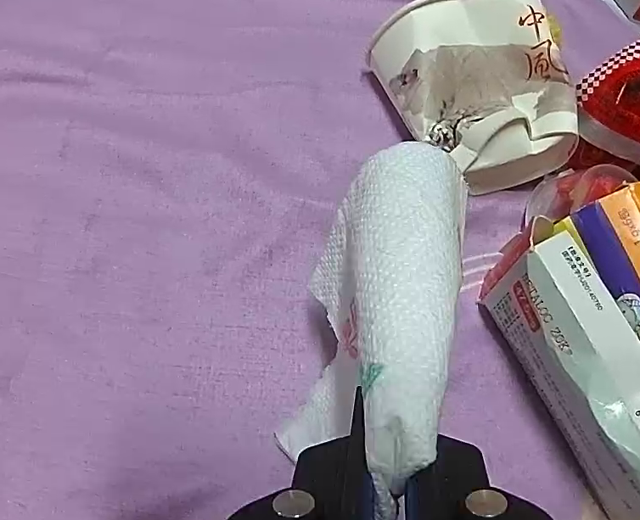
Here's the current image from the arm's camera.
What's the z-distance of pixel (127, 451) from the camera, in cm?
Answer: 14.9 cm
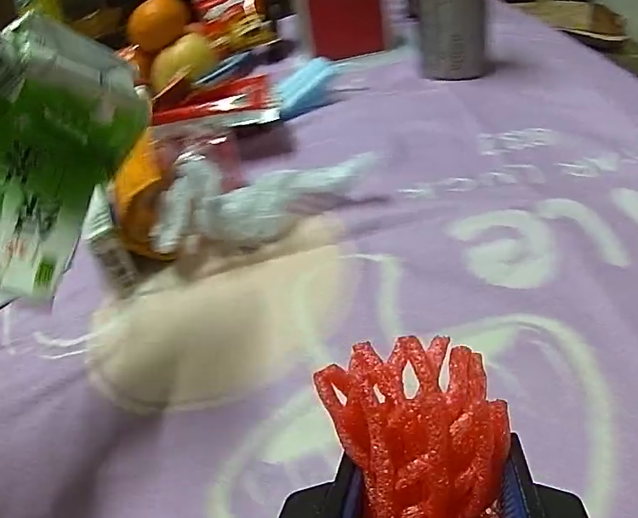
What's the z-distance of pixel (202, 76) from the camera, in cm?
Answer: 56.4 cm
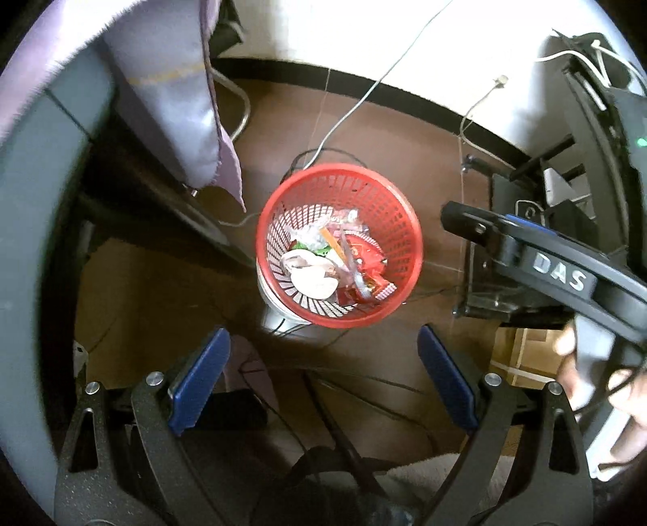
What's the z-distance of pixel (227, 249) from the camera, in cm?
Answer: 36.9 cm
